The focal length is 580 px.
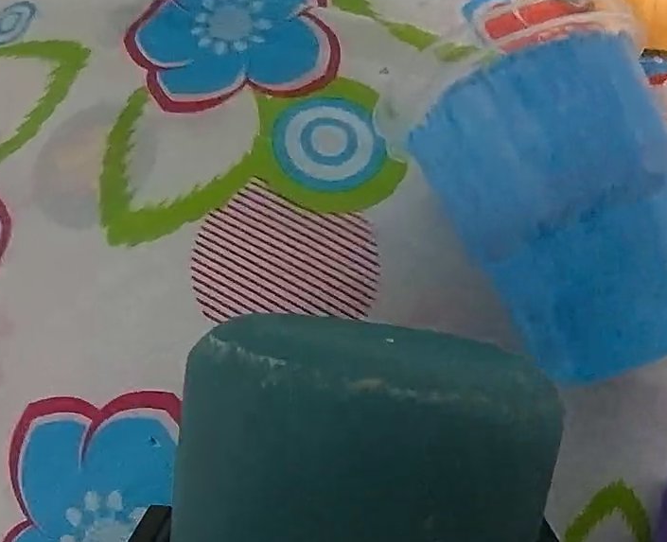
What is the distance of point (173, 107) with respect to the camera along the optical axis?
0.625ft

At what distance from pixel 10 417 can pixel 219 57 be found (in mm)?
141

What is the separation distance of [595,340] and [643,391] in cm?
5.6

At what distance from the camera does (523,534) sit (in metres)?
0.08

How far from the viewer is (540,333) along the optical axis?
12.8 cm

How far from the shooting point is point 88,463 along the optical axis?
0.15 m

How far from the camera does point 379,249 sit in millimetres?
170

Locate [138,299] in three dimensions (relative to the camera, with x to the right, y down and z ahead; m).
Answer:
(-0.058, 0.007, 0.167)

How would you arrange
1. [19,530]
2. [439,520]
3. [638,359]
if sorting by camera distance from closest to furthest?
[439,520] → [638,359] → [19,530]

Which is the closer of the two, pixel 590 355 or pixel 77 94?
pixel 590 355

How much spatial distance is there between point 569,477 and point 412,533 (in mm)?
95

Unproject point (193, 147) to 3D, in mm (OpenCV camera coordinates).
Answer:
(-45, -42, 185)

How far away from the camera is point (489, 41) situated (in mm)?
198

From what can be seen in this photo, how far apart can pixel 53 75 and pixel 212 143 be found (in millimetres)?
80

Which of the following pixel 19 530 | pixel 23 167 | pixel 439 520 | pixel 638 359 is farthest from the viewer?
pixel 23 167

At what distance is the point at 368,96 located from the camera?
18.9 centimetres

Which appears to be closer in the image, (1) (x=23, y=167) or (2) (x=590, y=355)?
(2) (x=590, y=355)

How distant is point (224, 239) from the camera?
0.566ft

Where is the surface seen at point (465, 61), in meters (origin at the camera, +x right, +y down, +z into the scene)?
(0.046, -0.075, 0.193)

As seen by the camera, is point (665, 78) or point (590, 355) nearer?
point (590, 355)

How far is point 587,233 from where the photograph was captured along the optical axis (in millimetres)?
114

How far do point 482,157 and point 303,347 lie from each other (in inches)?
2.62
